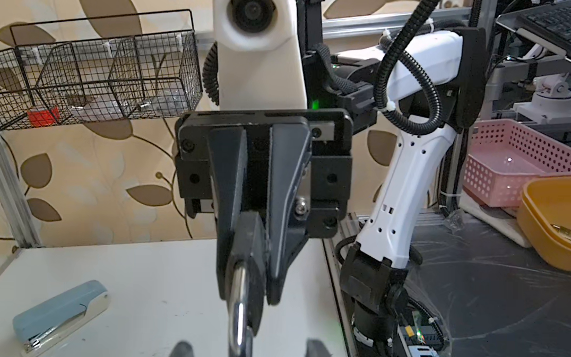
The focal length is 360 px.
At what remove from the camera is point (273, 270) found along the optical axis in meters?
0.138

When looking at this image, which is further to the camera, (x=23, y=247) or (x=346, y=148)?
(x=23, y=247)

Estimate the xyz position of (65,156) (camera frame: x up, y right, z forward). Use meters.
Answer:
(0.049, -0.514, 0.776)

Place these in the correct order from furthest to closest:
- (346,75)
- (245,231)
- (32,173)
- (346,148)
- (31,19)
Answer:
(32,173) → (31,19) → (346,75) → (346,148) → (245,231)

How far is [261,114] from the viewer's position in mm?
199

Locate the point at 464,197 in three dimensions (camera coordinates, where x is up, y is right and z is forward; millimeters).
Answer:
(-38, 417, 890)

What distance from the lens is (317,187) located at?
21.2 cm

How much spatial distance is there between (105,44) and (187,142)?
577 millimetres

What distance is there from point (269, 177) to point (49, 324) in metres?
0.601

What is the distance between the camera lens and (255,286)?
119 mm

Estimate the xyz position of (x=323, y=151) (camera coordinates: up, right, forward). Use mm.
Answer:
(15, 21, 210)

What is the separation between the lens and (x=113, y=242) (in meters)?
0.885

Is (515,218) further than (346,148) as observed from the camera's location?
Yes

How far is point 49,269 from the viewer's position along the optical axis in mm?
734

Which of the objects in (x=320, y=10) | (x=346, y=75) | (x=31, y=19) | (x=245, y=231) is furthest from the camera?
(x=31, y=19)

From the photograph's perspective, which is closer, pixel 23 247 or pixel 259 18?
pixel 259 18

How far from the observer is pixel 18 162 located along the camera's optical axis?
2.539 ft

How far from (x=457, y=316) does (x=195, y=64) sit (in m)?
0.614

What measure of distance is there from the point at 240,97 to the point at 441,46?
32.5 cm

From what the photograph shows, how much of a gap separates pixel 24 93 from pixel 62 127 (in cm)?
10.8

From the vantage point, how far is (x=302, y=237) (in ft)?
0.636

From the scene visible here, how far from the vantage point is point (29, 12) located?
631mm

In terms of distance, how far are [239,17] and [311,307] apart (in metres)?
0.568
